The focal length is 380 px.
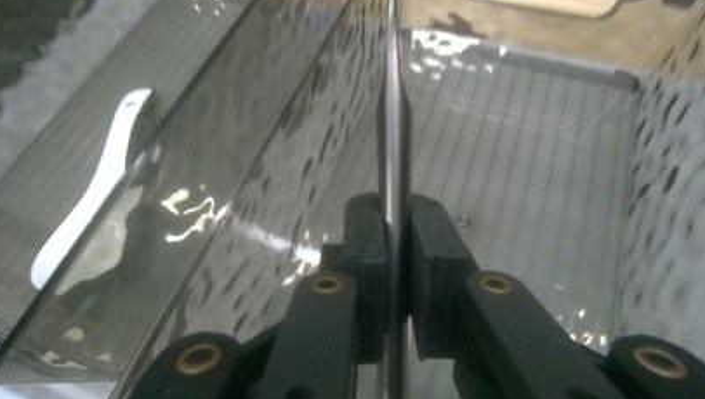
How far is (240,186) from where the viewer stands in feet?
0.659

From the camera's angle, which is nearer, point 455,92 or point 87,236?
point 87,236

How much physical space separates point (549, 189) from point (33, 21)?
0.306 m

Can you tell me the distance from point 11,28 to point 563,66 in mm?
320

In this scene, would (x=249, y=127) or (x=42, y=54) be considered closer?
(x=249, y=127)

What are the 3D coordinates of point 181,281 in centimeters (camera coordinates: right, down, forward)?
(-8.0, 3.9, 17.7)

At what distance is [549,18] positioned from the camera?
21.6 centimetres

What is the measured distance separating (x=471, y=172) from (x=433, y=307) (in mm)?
142

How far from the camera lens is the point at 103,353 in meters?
0.144

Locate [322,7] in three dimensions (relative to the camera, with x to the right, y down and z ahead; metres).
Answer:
(-0.018, -0.116, 0.227)

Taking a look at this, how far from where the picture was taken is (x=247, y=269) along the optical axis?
191 millimetres

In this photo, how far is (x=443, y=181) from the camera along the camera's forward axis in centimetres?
20.2

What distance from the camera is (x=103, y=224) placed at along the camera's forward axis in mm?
126

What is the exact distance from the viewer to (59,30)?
0.234m

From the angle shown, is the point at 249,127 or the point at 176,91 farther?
the point at 176,91

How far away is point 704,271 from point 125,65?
327 millimetres

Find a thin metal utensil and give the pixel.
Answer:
[391,111]

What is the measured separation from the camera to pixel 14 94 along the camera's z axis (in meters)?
0.221
